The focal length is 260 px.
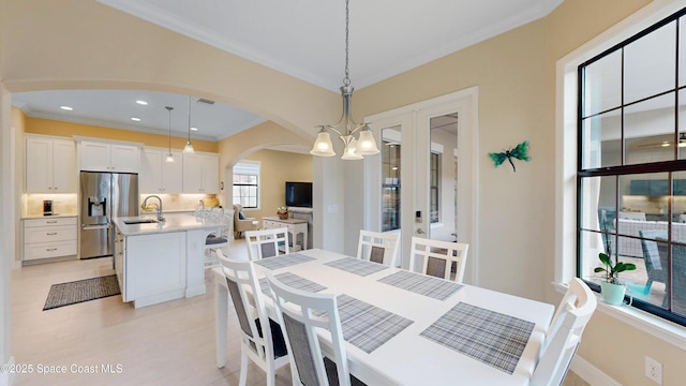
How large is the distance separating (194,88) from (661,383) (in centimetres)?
400

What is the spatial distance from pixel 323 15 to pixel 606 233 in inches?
112

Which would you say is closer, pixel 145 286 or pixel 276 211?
pixel 145 286

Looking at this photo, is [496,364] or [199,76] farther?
[199,76]

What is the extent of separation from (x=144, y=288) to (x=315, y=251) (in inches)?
91.1

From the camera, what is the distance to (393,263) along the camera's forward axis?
2174 mm

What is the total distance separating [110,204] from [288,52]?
5.24 m

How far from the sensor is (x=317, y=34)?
2592 millimetres

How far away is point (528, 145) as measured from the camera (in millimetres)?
2283

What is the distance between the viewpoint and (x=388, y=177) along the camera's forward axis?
11.6ft

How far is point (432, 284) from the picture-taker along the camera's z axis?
1.70 metres

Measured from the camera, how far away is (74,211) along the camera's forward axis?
213 inches

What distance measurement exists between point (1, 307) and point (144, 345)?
1.00 m

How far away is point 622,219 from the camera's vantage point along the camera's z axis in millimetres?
1792

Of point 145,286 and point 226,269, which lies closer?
point 226,269

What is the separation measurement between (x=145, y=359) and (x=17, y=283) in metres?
3.61

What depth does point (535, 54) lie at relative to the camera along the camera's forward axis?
7.36ft

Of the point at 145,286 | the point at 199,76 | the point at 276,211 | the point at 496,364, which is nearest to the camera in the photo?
the point at 496,364

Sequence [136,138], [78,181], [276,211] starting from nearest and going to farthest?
[78,181], [136,138], [276,211]

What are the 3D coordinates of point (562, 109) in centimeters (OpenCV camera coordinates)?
(172, -65, 203)

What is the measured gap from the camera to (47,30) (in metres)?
1.91

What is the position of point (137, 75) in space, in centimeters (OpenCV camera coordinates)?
(-177, -101, 223)

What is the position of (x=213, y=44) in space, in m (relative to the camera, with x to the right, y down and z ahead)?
(-1.32, -1.52, 2.64)
